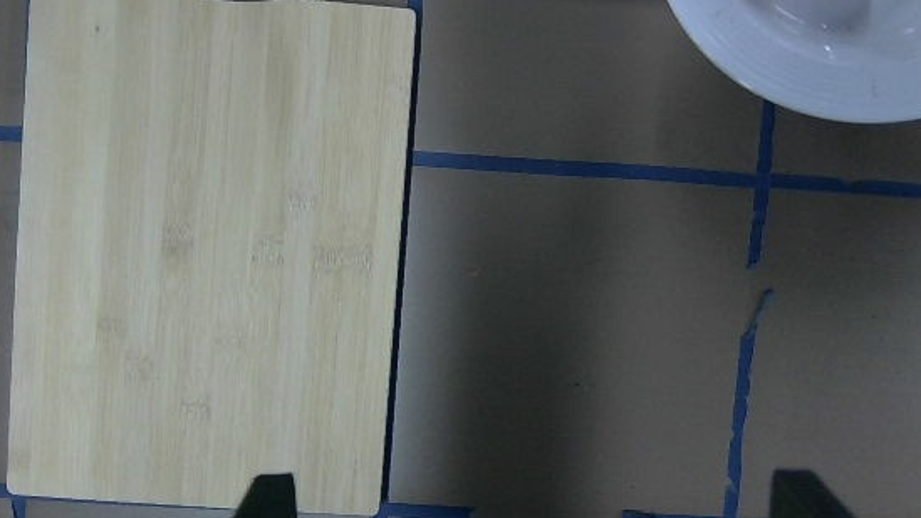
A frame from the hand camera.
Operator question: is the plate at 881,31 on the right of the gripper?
yes
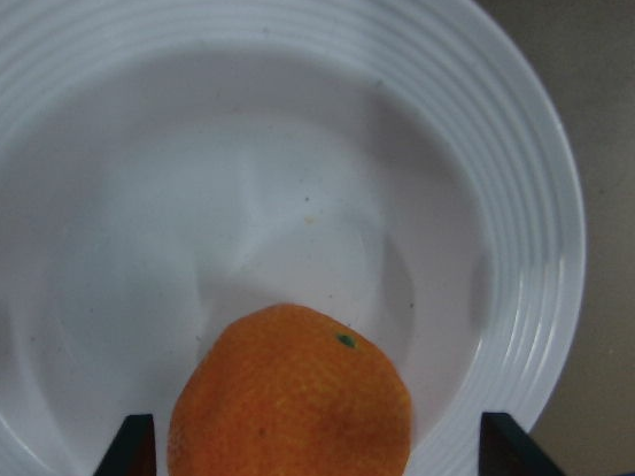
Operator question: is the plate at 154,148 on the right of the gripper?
no
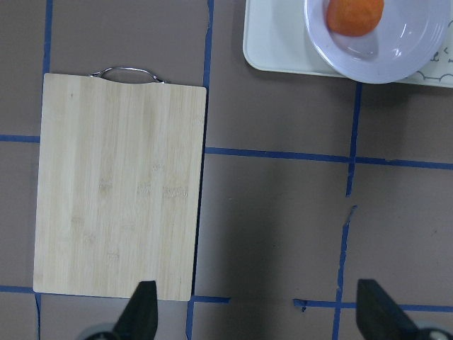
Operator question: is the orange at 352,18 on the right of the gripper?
yes
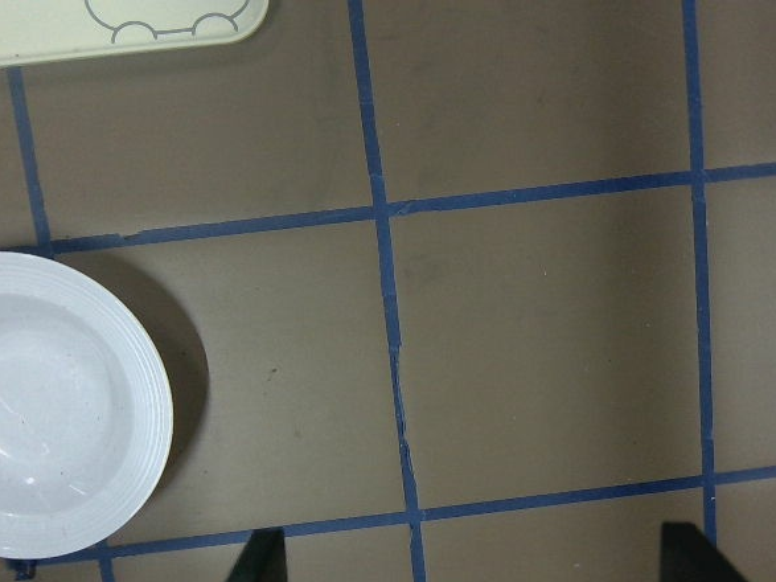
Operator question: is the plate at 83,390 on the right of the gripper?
no
